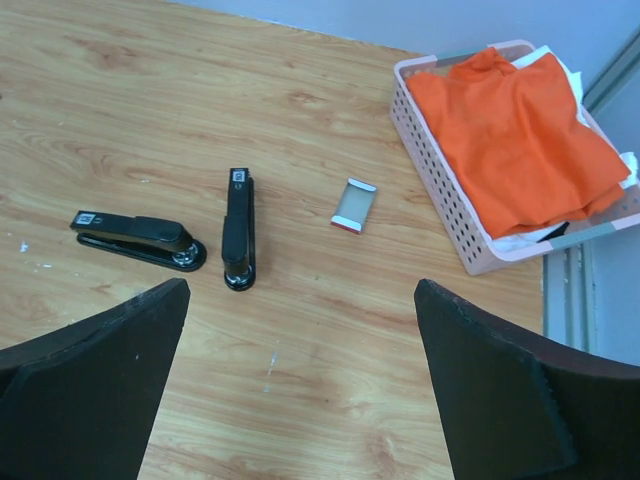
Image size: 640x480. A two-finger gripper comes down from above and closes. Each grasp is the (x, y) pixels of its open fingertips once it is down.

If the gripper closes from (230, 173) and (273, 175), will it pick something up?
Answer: No

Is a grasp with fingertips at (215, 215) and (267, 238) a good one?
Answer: Yes

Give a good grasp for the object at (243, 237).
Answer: [[220, 223], [258, 221]]

